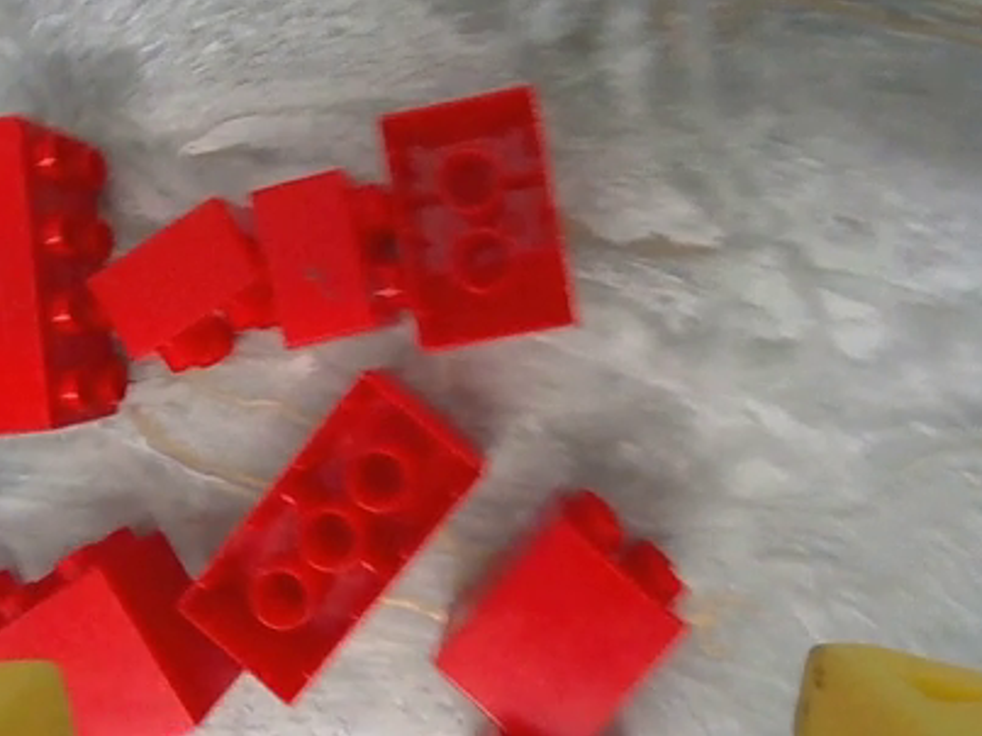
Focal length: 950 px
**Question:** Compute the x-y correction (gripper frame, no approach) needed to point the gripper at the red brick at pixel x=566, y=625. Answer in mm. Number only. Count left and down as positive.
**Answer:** -26, 53

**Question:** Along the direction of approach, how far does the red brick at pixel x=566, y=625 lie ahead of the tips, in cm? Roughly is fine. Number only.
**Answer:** 7

